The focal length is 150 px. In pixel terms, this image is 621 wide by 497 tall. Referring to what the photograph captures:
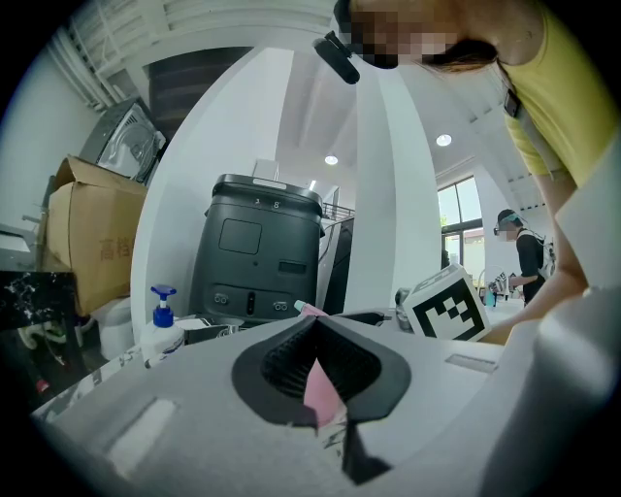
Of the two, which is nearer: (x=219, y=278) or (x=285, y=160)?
(x=219, y=278)

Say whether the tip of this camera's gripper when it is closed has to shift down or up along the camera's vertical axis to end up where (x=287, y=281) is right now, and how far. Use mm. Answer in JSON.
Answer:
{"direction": "down", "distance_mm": 87}

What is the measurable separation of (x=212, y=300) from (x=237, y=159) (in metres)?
1.076

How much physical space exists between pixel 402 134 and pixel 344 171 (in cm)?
619.0

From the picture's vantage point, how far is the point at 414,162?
381mm

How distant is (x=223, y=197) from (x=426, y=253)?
75.0cm

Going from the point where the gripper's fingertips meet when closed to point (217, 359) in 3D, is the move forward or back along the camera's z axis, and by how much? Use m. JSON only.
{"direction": "back", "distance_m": 0.060}

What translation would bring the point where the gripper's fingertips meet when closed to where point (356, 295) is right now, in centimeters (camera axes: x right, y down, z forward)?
(14.1, 11.3, 35.7)

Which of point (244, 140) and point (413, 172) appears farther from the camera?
point (244, 140)

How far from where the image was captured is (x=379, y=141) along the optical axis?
432 mm

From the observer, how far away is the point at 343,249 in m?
0.848

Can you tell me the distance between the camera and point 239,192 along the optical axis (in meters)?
0.548

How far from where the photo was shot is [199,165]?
57.0 cm

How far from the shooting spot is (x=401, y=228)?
33.8cm

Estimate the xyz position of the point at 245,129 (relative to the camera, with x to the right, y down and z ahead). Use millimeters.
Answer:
(-553, -961, 957)

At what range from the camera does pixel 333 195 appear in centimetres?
677.7

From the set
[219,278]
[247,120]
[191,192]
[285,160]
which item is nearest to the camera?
[219,278]

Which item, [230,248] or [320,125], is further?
[320,125]

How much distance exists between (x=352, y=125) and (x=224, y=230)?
5606 mm

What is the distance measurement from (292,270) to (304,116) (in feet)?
18.177

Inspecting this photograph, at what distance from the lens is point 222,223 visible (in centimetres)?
52.6

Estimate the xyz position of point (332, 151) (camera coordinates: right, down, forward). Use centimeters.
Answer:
(78.0, -365.5, 508.4)

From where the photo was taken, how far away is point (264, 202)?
0.574 meters

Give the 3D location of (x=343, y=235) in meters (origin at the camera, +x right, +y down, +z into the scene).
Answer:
(0.194, -0.065, 0.879)

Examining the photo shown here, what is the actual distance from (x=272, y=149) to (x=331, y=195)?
4.780 meters

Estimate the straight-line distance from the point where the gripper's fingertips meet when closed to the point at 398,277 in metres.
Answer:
0.295

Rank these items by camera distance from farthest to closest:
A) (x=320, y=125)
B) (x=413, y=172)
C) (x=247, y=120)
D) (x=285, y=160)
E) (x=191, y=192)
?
1. (x=285, y=160)
2. (x=320, y=125)
3. (x=247, y=120)
4. (x=191, y=192)
5. (x=413, y=172)
